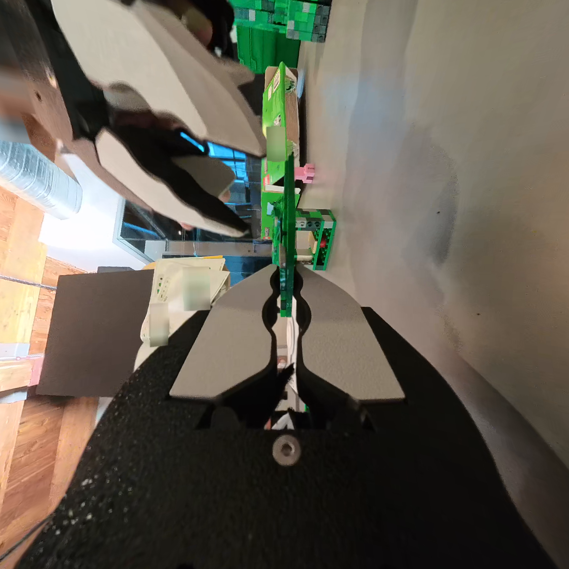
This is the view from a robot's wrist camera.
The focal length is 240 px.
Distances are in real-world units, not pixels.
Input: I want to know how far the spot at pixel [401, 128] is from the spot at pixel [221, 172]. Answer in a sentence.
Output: Going straight from the spot at pixel [401, 128] to the spot at pixel [221, 172] covers 111mm.
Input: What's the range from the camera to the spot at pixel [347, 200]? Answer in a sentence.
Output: Seen from the camera, the spot at pixel [347, 200] lies at a depth of 222mm.
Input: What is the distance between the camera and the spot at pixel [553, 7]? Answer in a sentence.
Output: By my estimate, the spot at pixel [553, 7] is 66mm from the camera.
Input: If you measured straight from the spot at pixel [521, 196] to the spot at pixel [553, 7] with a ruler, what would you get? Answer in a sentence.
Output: The Euclidean distance from the spot at pixel [521, 196] to the spot at pixel [553, 7] measures 50mm.
